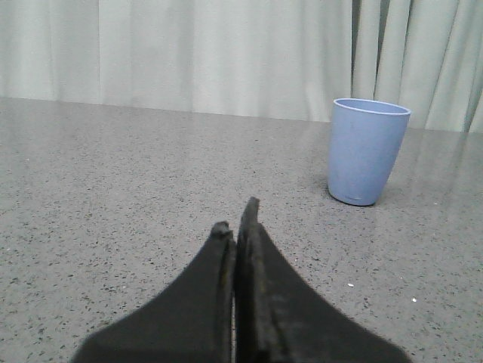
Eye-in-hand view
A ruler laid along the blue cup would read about 12 centimetres.
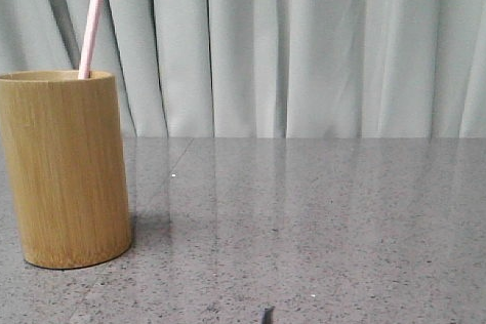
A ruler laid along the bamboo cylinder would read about 15 centimetres.
